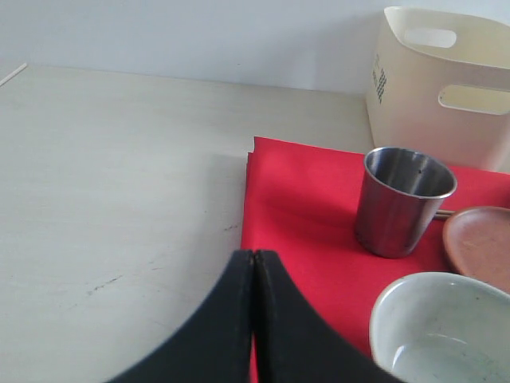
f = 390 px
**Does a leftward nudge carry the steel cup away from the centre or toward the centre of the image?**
toward the centre

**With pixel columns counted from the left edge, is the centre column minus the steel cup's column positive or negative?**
negative

